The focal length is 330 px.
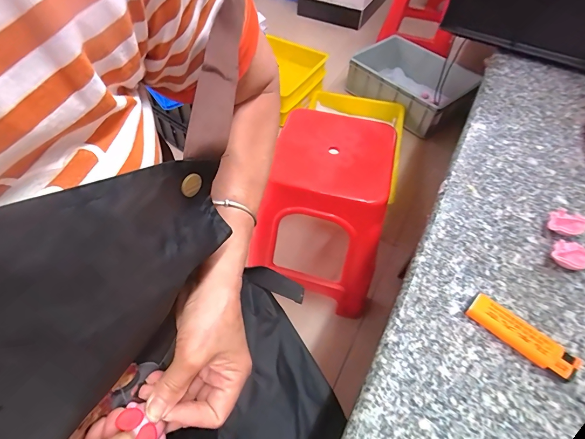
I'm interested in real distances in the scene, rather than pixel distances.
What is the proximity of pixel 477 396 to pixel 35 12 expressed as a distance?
0.34 m

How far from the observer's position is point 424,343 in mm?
280

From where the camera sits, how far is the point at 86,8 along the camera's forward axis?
0.12m

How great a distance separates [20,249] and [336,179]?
2.113ft

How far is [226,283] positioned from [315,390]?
204mm

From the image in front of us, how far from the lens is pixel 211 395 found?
0.25 m

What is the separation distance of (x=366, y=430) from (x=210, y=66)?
26.9 cm

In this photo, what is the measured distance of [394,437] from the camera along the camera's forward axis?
240 mm

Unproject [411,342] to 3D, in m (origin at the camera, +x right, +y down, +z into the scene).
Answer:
(0.097, 0.101, 0.280)

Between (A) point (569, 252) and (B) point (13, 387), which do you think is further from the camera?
(A) point (569, 252)

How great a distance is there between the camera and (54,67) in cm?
12.0

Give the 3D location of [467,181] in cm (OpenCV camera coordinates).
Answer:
(19.5, -4.3, 38.6)

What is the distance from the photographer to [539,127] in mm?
442

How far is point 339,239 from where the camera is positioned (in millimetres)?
1098

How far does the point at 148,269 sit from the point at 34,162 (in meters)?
0.07

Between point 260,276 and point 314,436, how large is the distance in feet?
0.59

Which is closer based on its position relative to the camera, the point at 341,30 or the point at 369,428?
the point at 369,428

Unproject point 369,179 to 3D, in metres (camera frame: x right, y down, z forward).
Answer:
(0.161, -0.086, 0.721)

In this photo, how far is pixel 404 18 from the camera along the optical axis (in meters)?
1.95

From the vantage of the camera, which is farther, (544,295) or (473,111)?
(473,111)

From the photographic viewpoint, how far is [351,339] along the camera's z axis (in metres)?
0.96

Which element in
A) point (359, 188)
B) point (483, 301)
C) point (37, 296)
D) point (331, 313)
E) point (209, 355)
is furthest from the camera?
point (331, 313)

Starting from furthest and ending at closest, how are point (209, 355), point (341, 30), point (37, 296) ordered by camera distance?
point (341, 30)
point (209, 355)
point (37, 296)
